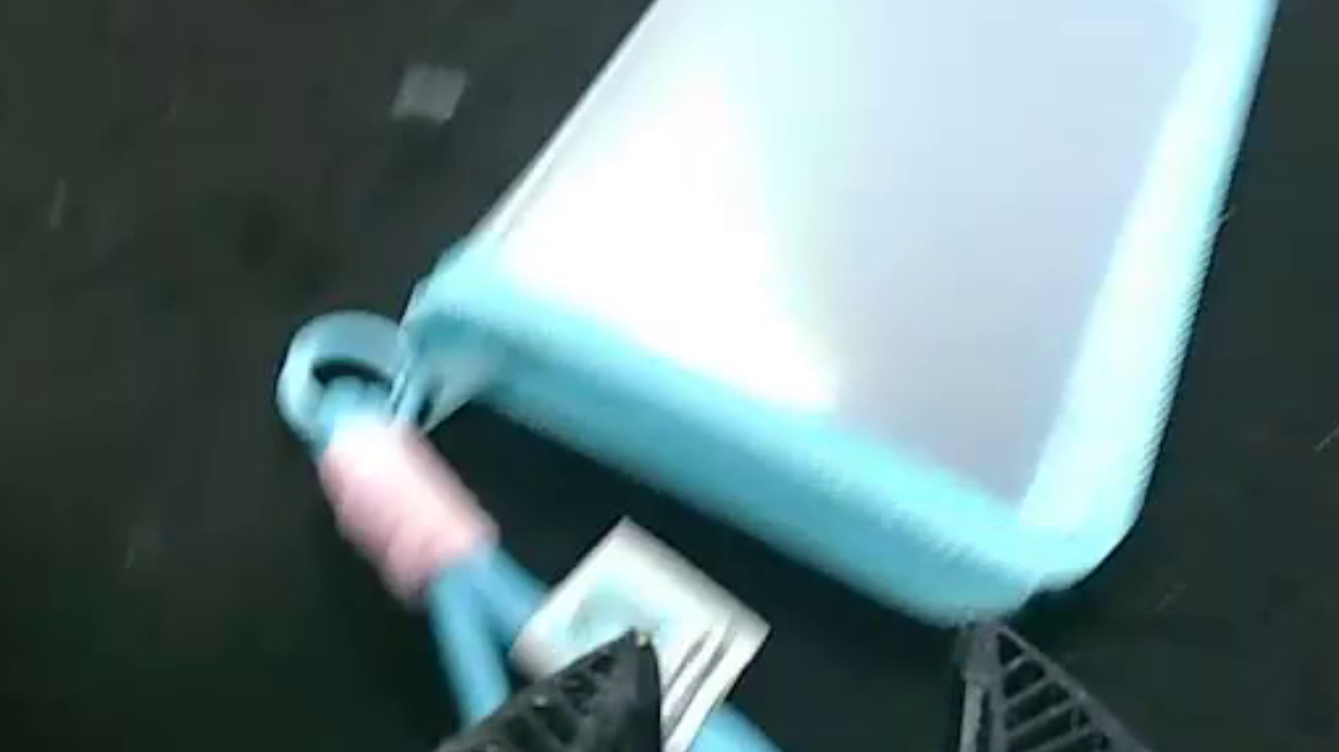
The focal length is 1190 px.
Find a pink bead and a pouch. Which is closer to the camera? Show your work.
Pink bead: pixel (393, 506), depth ≈ 19.7 cm
Pouch: pixel (872, 301), depth ≈ 23.9 cm
Depths: 19.7 < 23.9
Closer to the camera: pink bead
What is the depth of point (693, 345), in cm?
22.5
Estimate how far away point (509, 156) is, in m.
0.232
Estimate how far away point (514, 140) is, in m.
0.233
